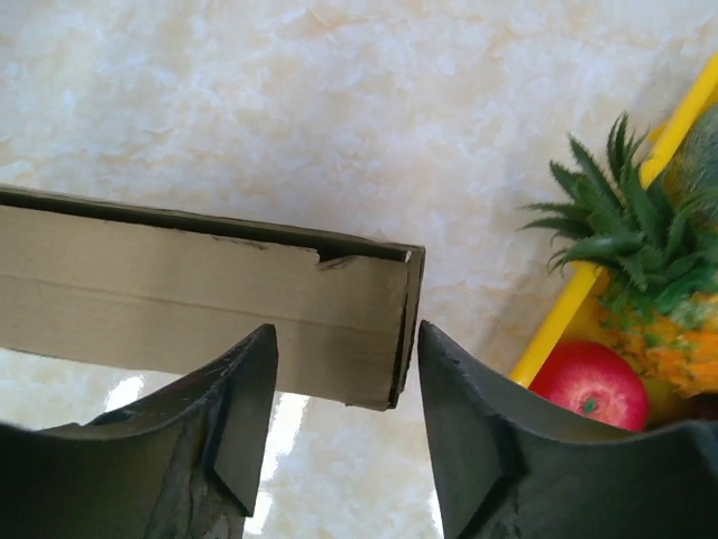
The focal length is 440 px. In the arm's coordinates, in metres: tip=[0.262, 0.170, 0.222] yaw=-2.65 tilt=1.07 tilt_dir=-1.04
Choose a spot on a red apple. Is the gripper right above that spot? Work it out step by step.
Red apple: at (585, 376)
Where the gripper would land: (351, 335)
Offset right in the image ~ 0.139 m
Offset up in the image ~ -0.019 m
Image right, in the arm's axes = (cos(yaw), sin(yaw)) = (cos(-2.65), sin(-2.65)) = (-0.882, -0.472)
Image up, in the arm's axes = (-sin(yaw), cos(yaw)) = (0.472, -0.882)
Move = offset right * image right + offset up * image up = 0.139 * (-0.882, -0.472) + (-0.019) * (0.472, -0.882) = (-0.132, -0.049) m
Goal = tip + move = (0.262, 0.170) + (-0.132, -0.049) = (0.130, 0.121) m
Length of the move = sqrt((-0.132)**2 + (-0.049)**2) = 0.141 m
Lined up (within 0.02 m)? 0.141 >= 0.02, so no
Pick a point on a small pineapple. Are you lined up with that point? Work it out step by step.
Small pineapple: at (624, 227)
Where the gripper would land: (351, 335)
Offset right in the image ~ 0.149 m
Offset up in the image ~ 0.066 m
Image right, in the arm's axes = (cos(yaw), sin(yaw)) = (cos(-2.65), sin(-2.65)) = (-0.882, -0.472)
Image up, in the arm's axes = (-sin(yaw), cos(yaw)) = (0.472, -0.882)
Move = offset right * image right + offset up * image up = 0.149 * (-0.882, -0.472) + 0.066 * (0.472, -0.882) = (-0.100, -0.129) m
Goal = tip + move = (0.262, 0.170) + (-0.100, -0.129) = (0.162, 0.041) m
Length of the move = sqrt((-0.100)**2 + (-0.129)**2) = 0.163 m
Lined up (within 0.02 m)? 0.163 >= 0.02, so no
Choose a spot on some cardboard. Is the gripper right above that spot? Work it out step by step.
Cardboard: at (116, 285)
Where the gripper would land: (351, 335)
Offset right in the image ~ -0.097 m
Offset up in the image ~ 0.019 m
Image right, in the arm's axes = (cos(yaw), sin(yaw)) = (cos(-2.65), sin(-2.65)) = (-0.882, -0.472)
Image up, in the arm's axes = (-sin(yaw), cos(yaw)) = (0.472, -0.882)
Move = offset right * image right + offset up * image up = -0.097 * (-0.882, -0.472) + 0.019 * (0.472, -0.882) = (0.095, 0.029) m
Goal = tip + move = (0.262, 0.170) + (0.095, 0.029) = (0.357, 0.199) m
Length of the move = sqrt(0.095**2 + 0.029**2) = 0.099 m
Lined up (within 0.02 m)? 0.099 >= 0.02, so no
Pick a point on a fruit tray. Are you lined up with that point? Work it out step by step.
Fruit tray: at (666, 403)
Where the gripper would land: (351, 335)
Offset right in the image ~ 0.214 m
Offset up in the image ~ -0.039 m
Image right, in the arm's axes = (cos(yaw), sin(yaw)) = (cos(-2.65), sin(-2.65)) = (-0.882, -0.472)
Image up, in the arm's axes = (-sin(yaw), cos(yaw)) = (0.472, -0.882)
Move = offset right * image right + offset up * image up = 0.214 * (-0.882, -0.472) + (-0.039) * (0.472, -0.882) = (-0.207, -0.067) m
Goal = tip + move = (0.262, 0.170) + (-0.207, -0.067) = (0.055, 0.103) m
Length of the move = sqrt((-0.207)**2 + (-0.067)**2) = 0.218 m
Lined up (within 0.02 m)? 0.218 >= 0.02, so no
